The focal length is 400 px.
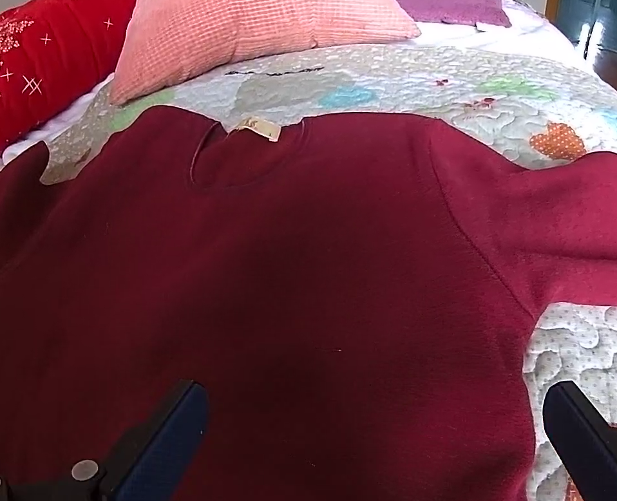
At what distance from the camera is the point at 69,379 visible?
0.607 feet

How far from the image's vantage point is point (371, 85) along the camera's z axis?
1.307 feet

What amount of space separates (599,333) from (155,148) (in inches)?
14.04

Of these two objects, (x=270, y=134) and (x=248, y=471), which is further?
(x=270, y=134)

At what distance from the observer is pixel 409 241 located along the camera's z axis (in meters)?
0.217

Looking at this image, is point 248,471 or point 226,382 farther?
point 226,382

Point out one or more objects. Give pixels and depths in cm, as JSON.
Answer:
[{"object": "pink pillow", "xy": [252, 2], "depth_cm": 43.1}]

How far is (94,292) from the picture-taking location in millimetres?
225

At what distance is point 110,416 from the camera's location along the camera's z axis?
0.168m

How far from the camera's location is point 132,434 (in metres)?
0.080

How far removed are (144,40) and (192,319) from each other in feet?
1.342

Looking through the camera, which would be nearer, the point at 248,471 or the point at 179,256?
the point at 248,471

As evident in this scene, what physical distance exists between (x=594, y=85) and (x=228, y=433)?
21.42 inches

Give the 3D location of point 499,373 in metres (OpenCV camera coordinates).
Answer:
(0.083, 0.054, 0.154)

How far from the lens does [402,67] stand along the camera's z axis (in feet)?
1.421

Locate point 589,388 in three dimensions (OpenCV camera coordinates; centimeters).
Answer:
(13.4, 6.7, 14.8)

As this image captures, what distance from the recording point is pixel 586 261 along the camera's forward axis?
0.177 metres

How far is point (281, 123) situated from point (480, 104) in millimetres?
187
